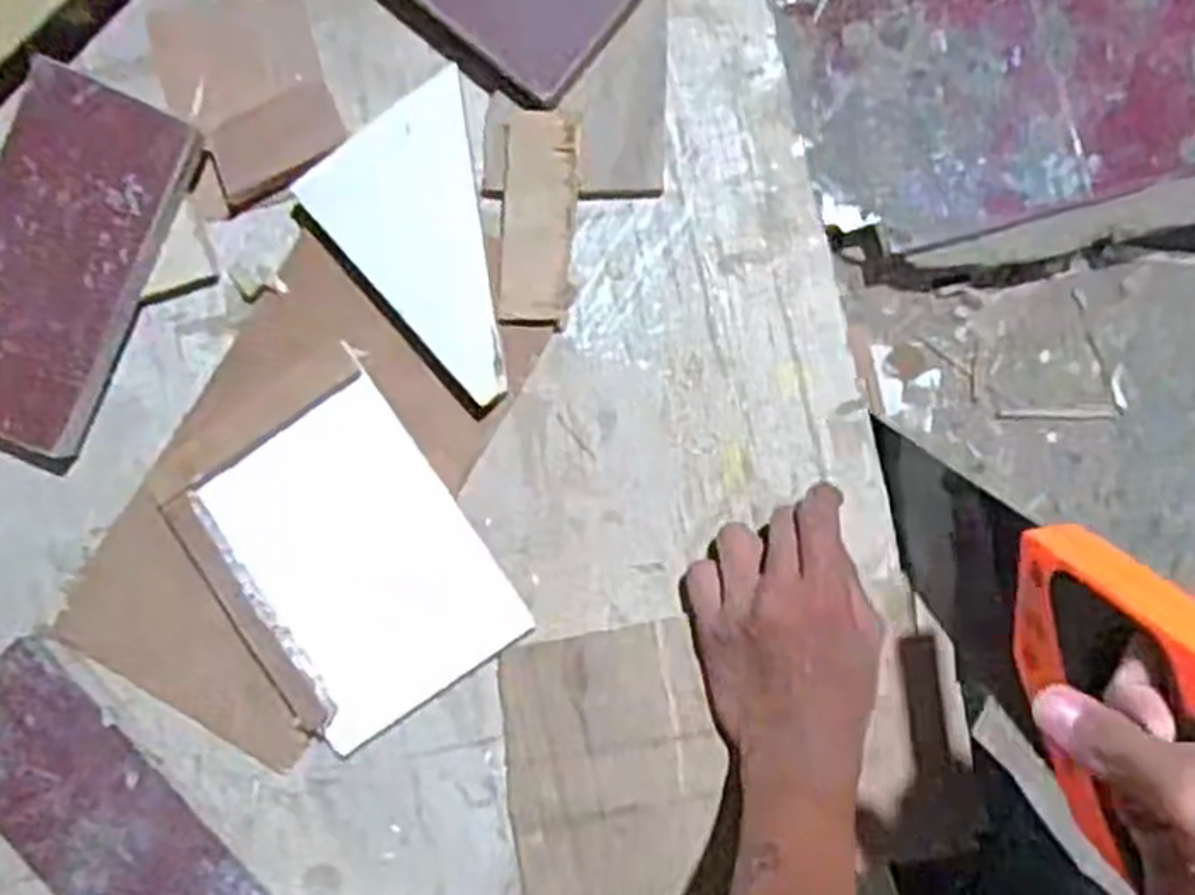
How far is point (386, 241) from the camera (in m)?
0.54
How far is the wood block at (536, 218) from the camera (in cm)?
56.8
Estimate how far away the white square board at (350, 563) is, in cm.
57.4
